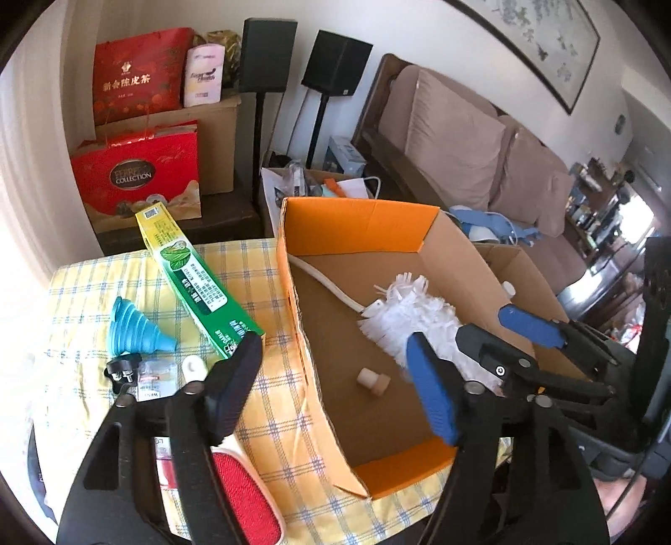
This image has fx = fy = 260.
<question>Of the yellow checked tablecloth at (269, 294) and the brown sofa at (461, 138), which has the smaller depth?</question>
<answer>The yellow checked tablecloth</answer>
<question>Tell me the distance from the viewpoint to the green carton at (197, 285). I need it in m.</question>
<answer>0.227 meters</answer>
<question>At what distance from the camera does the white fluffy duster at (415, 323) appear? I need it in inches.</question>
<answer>10.4 inches</answer>
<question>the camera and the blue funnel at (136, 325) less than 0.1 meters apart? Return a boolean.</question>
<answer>False</answer>
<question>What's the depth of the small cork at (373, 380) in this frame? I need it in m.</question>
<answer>0.251 meters</answer>
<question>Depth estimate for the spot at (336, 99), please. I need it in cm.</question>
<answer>89.2 centimeters</answer>
